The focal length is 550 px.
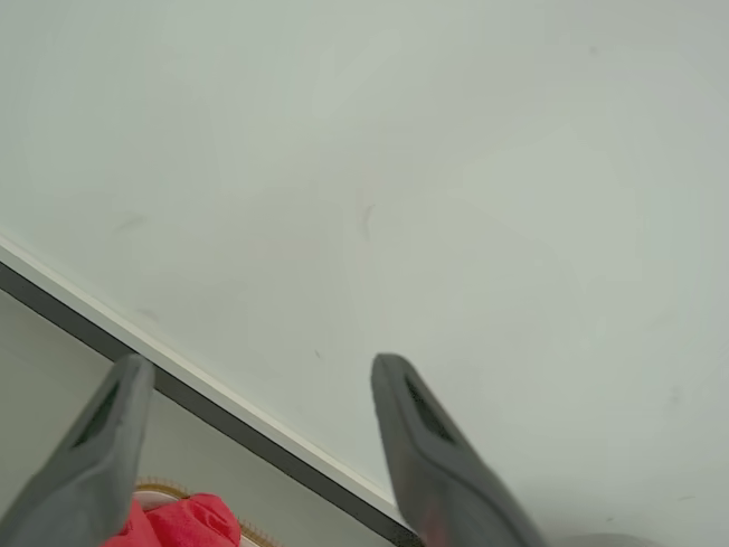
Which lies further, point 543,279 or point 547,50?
point 543,279

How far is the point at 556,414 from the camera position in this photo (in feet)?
2.394

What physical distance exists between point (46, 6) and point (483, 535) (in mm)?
616

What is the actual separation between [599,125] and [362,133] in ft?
0.711

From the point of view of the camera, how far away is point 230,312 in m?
0.660

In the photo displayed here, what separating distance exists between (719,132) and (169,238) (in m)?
0.551

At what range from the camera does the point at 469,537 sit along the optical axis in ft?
0.226

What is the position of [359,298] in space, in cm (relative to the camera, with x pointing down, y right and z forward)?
(2.9, -0.7, 65.2)

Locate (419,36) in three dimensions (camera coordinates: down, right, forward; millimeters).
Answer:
(-212, 46, 531)

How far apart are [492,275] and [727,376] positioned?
0.302m

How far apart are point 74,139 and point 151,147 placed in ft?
0.288

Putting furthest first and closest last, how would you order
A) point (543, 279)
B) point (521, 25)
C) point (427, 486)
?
1. point (543, 279)
2. point (521, 25)
3. point (427, 486)

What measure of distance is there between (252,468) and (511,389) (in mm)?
359

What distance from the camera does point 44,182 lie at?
1.907ft

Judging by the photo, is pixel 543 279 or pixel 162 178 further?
pixel 543 279

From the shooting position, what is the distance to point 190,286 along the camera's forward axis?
64.4 cm

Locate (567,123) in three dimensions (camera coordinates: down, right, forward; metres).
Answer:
(-0.137, 0.184, 0.569)

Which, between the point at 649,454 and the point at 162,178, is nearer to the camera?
the point at 162,178

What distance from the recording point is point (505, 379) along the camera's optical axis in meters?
0.704

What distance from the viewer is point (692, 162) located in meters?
0.588

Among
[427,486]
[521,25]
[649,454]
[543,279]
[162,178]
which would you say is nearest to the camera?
[427,486]

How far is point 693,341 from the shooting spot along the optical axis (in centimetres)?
67.8

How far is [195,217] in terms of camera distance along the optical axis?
1.985 ft
